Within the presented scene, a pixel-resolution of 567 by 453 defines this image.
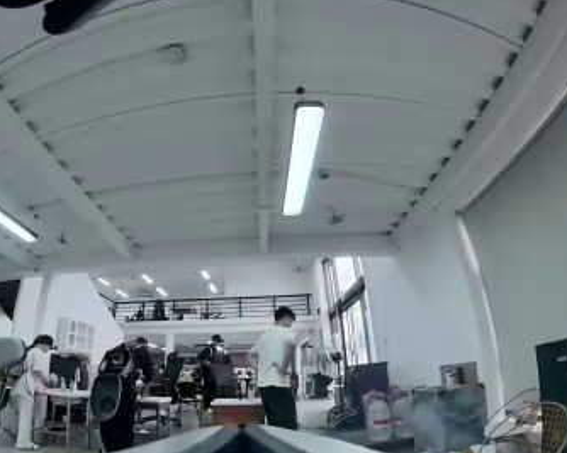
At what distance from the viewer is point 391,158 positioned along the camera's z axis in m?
2.54

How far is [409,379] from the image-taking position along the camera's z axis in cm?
302.4

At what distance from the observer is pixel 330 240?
3.66 m

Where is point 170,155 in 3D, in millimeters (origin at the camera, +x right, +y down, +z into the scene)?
(-980, -677, 2206)

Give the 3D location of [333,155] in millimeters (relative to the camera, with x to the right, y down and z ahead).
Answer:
(465, -667, 2467)

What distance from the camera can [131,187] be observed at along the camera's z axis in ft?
8.00

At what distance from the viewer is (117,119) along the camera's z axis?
70.39 inches

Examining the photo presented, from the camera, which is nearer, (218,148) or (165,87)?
(165,87)

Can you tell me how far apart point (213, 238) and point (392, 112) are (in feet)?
8.44

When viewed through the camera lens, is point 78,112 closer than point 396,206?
Yes

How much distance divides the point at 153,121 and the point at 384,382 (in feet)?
12.87

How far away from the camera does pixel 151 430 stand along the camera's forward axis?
7.275 ft

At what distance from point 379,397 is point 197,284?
4495mm

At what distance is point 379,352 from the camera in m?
3.98

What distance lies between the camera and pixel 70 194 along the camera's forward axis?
2119 mm

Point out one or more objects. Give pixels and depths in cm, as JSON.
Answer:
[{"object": "hall", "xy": [279, 367], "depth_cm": 211.9}]

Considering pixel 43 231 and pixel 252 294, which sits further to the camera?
pixel 252 294

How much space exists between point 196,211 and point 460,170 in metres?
2.82
